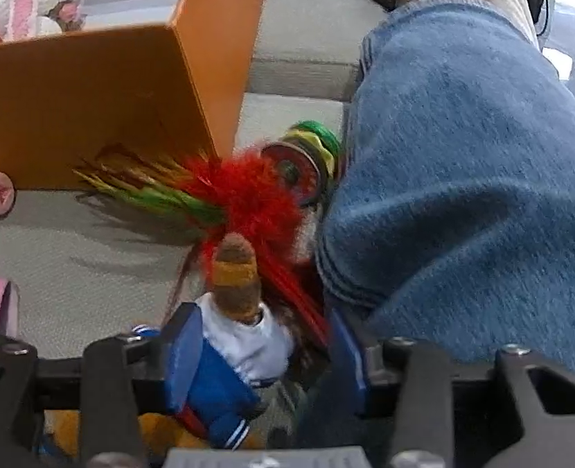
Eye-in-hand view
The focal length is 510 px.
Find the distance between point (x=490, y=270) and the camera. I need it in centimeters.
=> 14.0 centimeters.
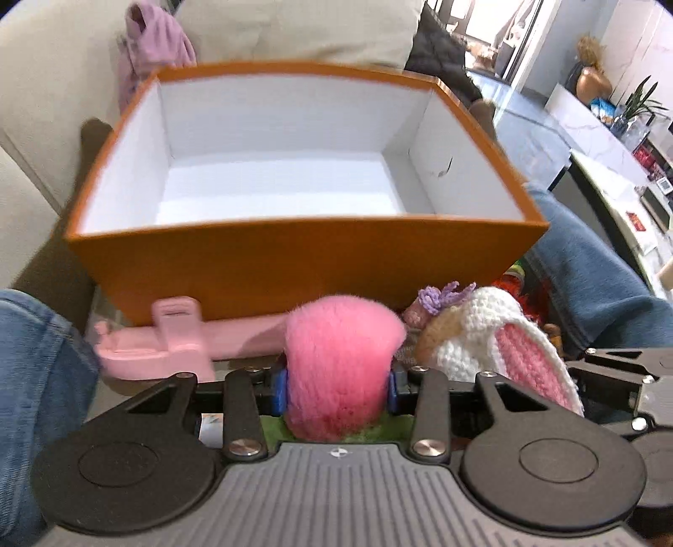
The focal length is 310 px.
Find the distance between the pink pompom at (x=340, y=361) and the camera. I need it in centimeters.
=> 11.5 centimeters.
